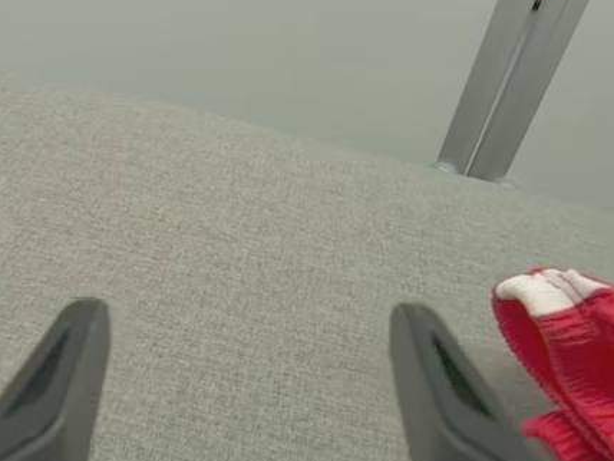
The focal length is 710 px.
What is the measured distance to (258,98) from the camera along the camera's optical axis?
735mm

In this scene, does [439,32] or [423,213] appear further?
[439,32]

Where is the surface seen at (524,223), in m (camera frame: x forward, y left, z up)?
(0.385, -0.114, 0.003)

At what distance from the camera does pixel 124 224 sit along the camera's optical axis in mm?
296

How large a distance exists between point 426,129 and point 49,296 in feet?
1.797

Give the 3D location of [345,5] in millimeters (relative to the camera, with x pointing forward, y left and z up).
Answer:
(681, -34, 210)

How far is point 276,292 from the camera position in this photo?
0.917 ft

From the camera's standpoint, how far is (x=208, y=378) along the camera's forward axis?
23.3 centimetres

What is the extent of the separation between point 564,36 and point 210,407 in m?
0.575

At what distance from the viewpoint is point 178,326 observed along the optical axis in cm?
25.0

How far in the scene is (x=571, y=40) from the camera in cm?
67.9

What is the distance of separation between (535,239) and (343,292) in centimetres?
12.9

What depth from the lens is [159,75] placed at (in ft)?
2.407

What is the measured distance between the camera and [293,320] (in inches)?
10.49

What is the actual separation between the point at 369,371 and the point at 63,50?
60.2 cm

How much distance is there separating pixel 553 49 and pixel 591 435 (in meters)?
0.545

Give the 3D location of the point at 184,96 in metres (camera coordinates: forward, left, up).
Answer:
(0.741, 0.130, 0.141)

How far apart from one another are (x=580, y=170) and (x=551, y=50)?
128 millimetres

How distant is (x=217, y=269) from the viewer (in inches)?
11.13
